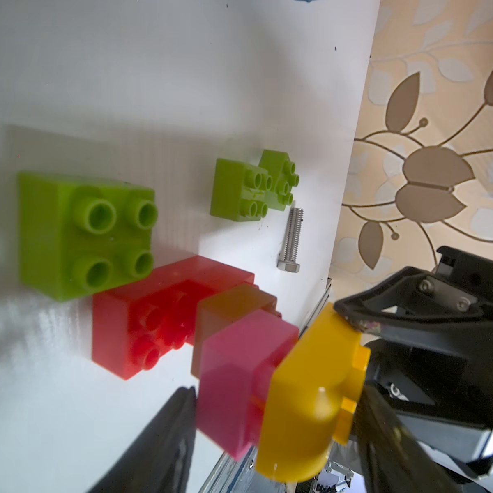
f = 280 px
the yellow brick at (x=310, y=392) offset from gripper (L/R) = 9 millimeters to the right
